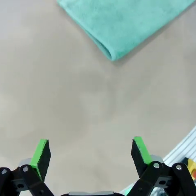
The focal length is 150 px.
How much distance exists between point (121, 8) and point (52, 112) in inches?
9.61

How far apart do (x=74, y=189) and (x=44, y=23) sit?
1.161ft

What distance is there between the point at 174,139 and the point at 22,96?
1.114 ft

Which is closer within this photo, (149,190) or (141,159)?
(149,190)

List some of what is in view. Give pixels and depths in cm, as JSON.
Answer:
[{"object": "towel", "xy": [125, 20], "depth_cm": 25.9}]

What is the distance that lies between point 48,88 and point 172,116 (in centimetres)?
26.5

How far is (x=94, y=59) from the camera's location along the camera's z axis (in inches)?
10.31

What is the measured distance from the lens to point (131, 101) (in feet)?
0.918

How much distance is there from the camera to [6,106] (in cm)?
25.1

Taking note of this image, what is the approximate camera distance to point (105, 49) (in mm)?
262

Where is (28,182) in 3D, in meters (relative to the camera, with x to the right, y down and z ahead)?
(-0.043, 0.053, 0.075)

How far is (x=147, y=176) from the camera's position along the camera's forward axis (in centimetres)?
8.3

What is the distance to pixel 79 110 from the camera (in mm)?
269

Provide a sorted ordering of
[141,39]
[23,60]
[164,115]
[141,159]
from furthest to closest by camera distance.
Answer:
[164,115] → [141,39] → [23,60] → [141,159]

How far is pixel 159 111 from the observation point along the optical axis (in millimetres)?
290

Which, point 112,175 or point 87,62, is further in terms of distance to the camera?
point 112,175

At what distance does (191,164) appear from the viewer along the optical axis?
432 mm

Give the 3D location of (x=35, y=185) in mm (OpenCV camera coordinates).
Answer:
(-37, 53, 73)
